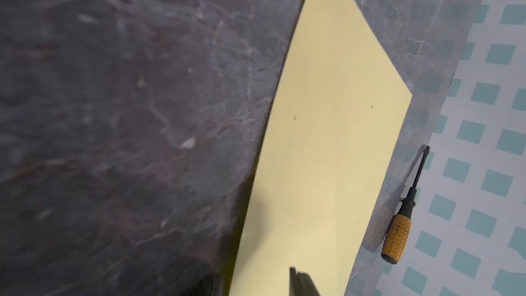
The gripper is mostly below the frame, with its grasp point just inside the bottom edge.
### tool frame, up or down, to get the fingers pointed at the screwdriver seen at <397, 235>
down

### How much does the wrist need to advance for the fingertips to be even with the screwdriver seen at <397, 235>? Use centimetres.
17.8

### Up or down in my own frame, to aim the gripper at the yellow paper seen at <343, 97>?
up

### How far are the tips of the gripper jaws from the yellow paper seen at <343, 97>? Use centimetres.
8.9

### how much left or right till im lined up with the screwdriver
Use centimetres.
right: 17.5

